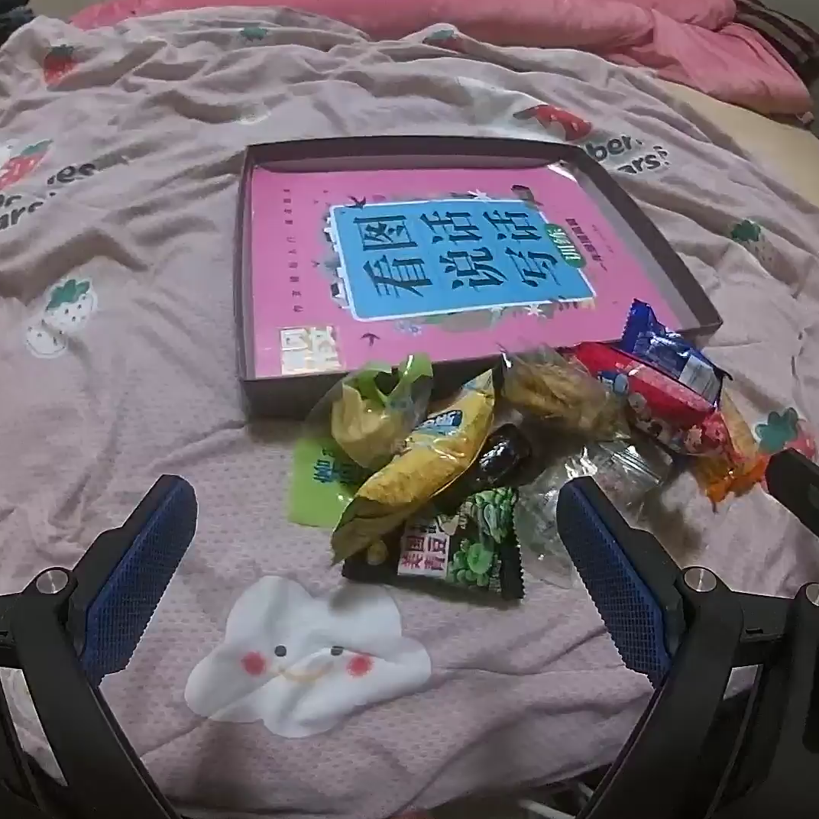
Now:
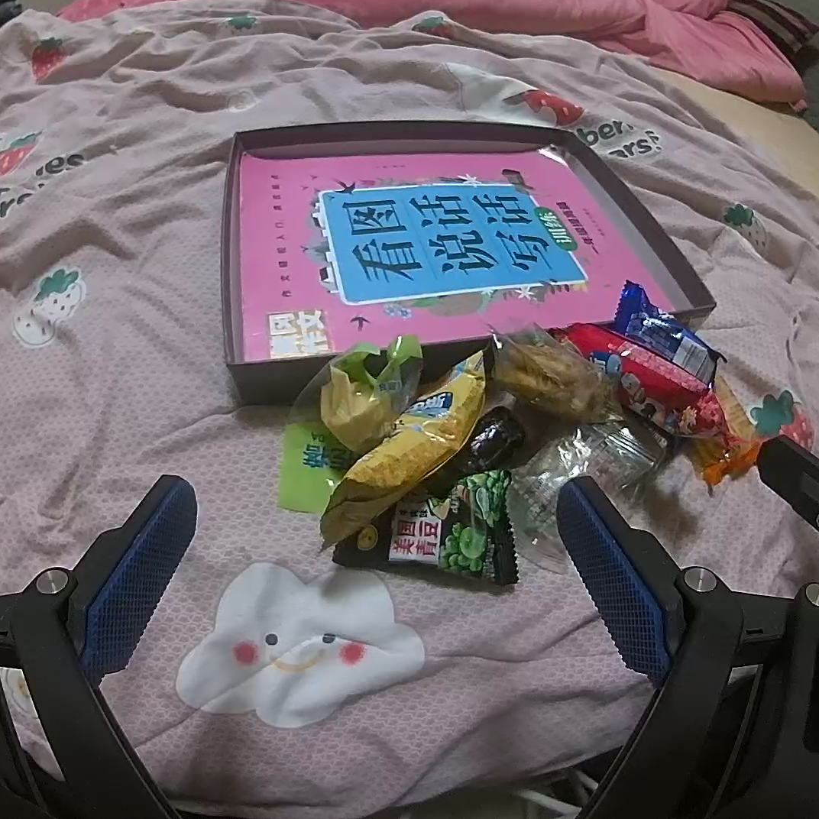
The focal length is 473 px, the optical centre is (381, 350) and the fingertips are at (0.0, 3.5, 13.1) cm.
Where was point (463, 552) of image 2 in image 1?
[470, 568]
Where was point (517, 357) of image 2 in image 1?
[526, 376]
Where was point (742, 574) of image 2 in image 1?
[744, 587]
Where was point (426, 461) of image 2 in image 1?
[436, 479]
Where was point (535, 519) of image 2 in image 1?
[541, 535]
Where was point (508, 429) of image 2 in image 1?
[516, 446]
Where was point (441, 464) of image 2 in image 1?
[451, 481]
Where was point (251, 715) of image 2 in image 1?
[259, 724]
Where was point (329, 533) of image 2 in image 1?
[339, 548]
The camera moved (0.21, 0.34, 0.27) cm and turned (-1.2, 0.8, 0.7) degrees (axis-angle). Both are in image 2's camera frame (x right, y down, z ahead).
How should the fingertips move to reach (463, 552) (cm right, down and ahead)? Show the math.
Match in image 1: (470, 568)
Lens distortion: too large to triangulate
Estimated depth ~ 17.5 cm
Right of the camera ~ 3.3 cm
Down from the camera ~ 8.1 cm
Offset = (right, down, depth) - fingertips = (3.3, 8.1, 17.5) - (0.0, 3.5, 13.1) = (3.3, 4.6, 4.4) cm
Between the fingers? no
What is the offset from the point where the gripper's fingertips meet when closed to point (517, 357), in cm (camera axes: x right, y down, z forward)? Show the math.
Match in image 1: (526, 376)
Lens distortion: small
Corrected for the turn = (526, 376) rotated by (1.2, -0.8, -0.7) degrees = (519, 364)
Parallax in y = 364 - 357 = 7 px, too small to triangulate
Estimated depth ~ 19.9 cm
Right of the camera ~ 5.9 cm
Down from the camera ~ 0.3 cm
Offset = (right, down, depth) - fingertips = (5.9, 0.3, 19.9) - (0.0, 3.5, 13.1) = (5.9, -3.2, 6.8) cm
Between the fingers? no
